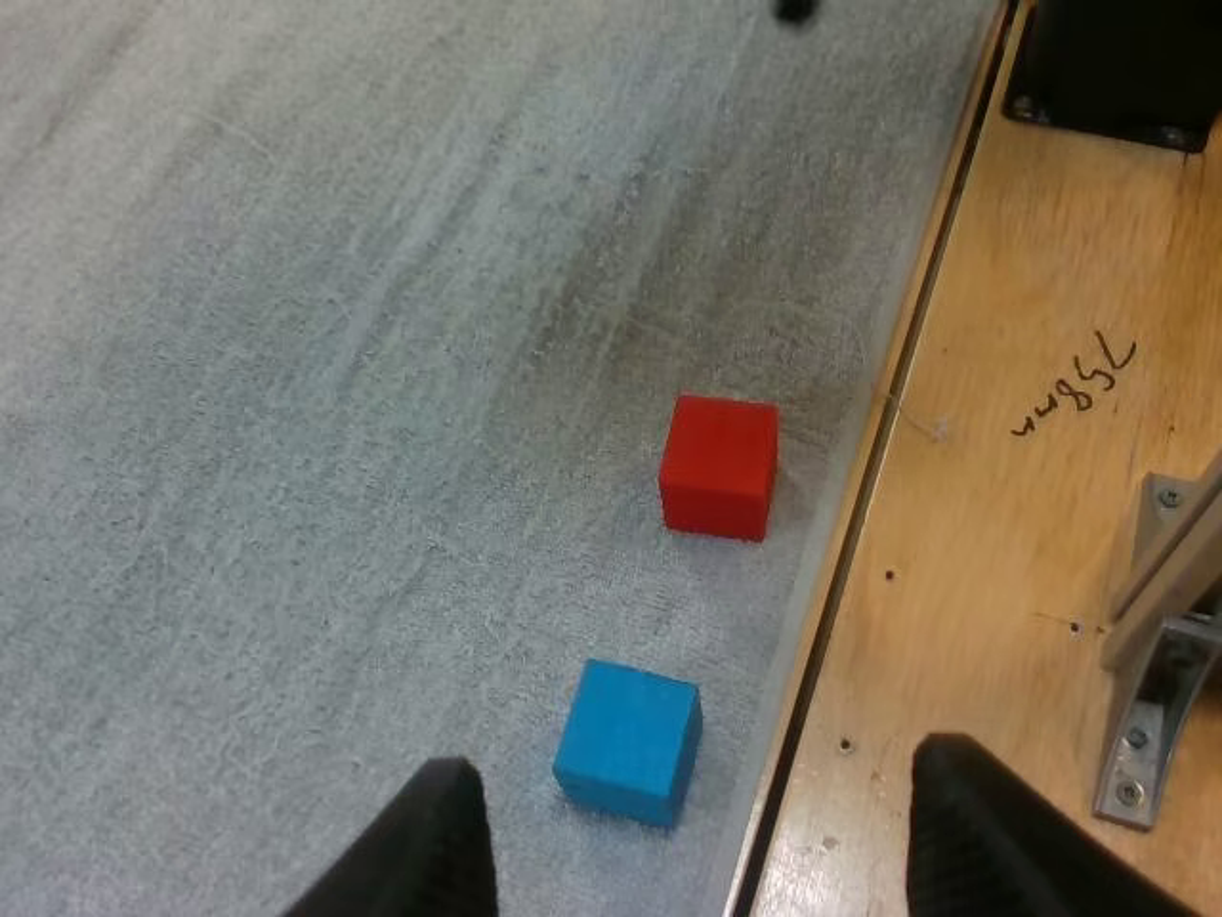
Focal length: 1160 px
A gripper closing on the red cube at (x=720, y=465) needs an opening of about 4 cm.
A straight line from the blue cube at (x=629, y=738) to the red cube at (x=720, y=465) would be 11 cm long.
